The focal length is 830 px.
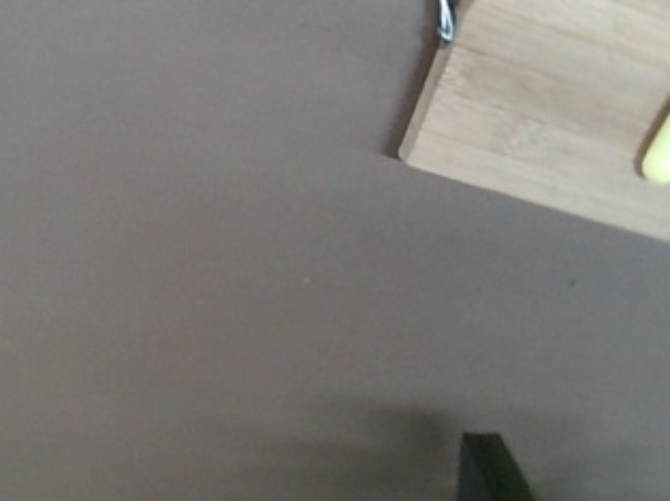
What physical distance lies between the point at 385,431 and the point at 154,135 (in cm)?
22.5

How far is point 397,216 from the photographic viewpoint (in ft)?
1.47

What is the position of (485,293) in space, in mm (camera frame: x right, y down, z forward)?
(83, 23, 477)

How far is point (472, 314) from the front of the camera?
482 mm

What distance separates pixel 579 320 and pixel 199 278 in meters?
0.22

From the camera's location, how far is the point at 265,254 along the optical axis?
1.450 feet

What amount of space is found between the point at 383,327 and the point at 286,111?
0.14 m

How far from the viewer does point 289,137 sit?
41.7cm

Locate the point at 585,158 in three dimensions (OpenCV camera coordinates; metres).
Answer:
(0.128, -0.048, 0.435)

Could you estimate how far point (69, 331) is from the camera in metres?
0.44

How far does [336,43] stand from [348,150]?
0.184 feet

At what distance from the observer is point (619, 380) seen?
0.52m

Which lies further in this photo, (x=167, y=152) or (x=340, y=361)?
(x=340, y=361)

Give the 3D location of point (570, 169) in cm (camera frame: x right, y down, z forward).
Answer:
(12.1, -4.3, 43.5)

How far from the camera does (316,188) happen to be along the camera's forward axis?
1.416 feet

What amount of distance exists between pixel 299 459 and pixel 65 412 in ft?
0.46

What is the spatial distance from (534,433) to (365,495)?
10.9cm

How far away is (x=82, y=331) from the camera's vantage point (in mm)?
441

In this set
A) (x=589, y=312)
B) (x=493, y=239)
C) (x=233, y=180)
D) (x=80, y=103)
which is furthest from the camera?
(x=589, y=312)

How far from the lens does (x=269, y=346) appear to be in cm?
46.6

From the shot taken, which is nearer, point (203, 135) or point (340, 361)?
point (203, 135)

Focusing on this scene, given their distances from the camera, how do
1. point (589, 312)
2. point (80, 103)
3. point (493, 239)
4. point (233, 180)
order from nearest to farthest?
point (80, 103) < point (233, 180) < point (493, 239) < point (589, 312)

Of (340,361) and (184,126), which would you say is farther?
(340,361)
